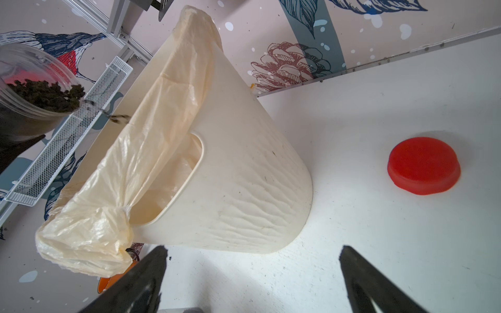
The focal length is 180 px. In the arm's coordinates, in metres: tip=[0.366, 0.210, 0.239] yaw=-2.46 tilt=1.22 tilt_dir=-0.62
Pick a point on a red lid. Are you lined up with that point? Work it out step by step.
Red lid: at (423, 164)
Spot straight below the gripper: (351, 285)
Gap right in the image: about 0.130 m
Gap up in the image: about 0.113 m
Image right, in the arm's axes = (cos(yaw), sin(yaw)) = (cos(-2.46), sin(-2.46)) = (-0.777, -0.630)
Image up, in the arm's axes = (-sin(yaw), cos(yaw)) = (0.630, -0.777)
Move = gap right * image right + gap up * image up = 0.130 * (-0.777, -0.630) + 0.113 * (0.630, -0.777) = (-0.030, -0.170) m
Target = tip + move = (0.366, 0.210) + (-0.030, -0.170) = (0.336, 0.040) m
Length of the move = sqrt((-0.030)^2 + (-0.170)^2) = 0.173 m
Lined up (within 0.02 m)? 0.173 >= 0.02, so no
